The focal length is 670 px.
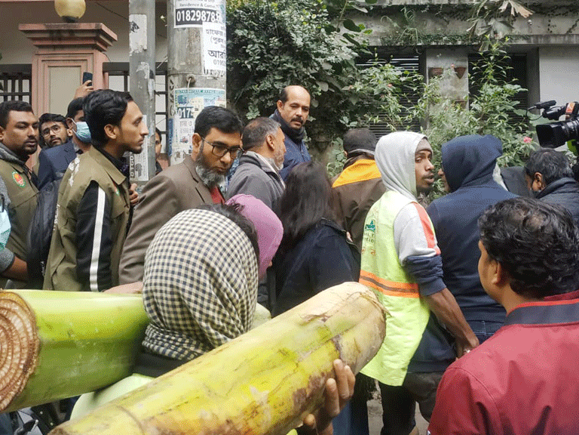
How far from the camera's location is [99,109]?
12.0 feet

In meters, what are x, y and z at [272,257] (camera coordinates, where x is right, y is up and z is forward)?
(-0.09, -0.22, 3.70)

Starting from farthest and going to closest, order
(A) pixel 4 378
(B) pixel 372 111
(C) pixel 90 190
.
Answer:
(B) pixel 372 111
(C) pixel 90 190
(A) pixel 4 378

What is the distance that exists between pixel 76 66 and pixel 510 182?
4.82 m

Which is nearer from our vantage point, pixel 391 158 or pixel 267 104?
pixel 391 158

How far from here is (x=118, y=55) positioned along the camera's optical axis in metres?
11.1

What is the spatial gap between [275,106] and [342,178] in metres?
3.97

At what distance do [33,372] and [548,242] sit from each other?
143 cm

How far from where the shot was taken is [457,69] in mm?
11287

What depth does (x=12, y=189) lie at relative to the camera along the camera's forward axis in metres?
4.33

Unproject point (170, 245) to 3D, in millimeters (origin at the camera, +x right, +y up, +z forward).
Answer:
(-340, -80, 1915)

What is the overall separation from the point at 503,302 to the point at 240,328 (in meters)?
0.81

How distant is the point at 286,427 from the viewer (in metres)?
1.74

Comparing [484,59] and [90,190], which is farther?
[484,59]

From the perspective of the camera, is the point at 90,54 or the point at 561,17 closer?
the point at 90,54

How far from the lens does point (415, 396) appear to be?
3683mm

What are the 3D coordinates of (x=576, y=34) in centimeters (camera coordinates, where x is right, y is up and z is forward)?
(476, 303, 1116)

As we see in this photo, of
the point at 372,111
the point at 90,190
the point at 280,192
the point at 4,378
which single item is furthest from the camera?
the point at 372,111

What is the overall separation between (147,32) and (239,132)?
1.64m

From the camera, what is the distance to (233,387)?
5.23 feet

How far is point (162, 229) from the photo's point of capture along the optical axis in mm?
2015

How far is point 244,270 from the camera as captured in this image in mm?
2032

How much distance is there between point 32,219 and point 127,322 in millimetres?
2342
